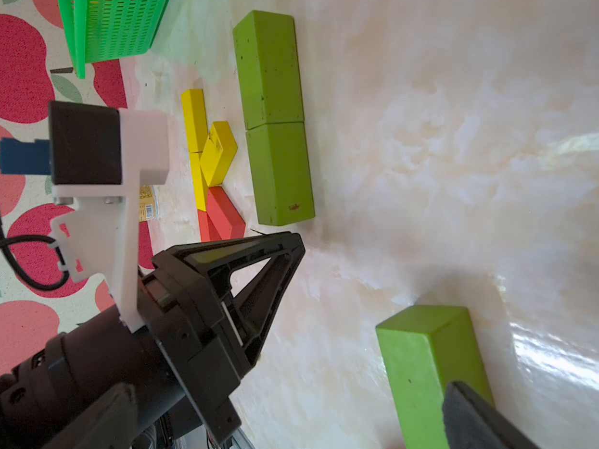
the red building block at (x=207, y=227) sideways distance from gripper ... Left 3 inches
the green block at (x=278, y=151) distance (gripper tips) ... 6 inches
fingertip plane to the red building block at (x=207, y=227) ... 10 inches
